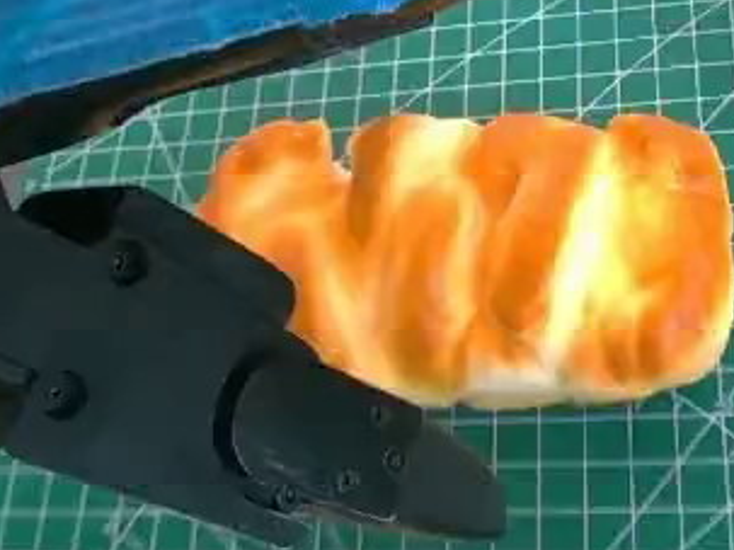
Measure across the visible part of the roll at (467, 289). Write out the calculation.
Physical size ≈ 5.3 cm
Endpoints: (467, 119), (467, 405)
Size in pixels = 405 − 119 = 286 px
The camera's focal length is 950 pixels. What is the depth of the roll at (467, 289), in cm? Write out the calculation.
Depth = focal length × physical size / size in pixels = 950 × 5.3 / 286 = 17.6 cm
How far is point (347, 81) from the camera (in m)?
0.26
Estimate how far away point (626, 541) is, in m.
0.19
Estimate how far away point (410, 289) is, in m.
0.17
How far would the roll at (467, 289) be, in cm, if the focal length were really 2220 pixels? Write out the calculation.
Depth = focal length × physical size / size in pixels = 2220 × 5.3 / 286 = 41.1 cm
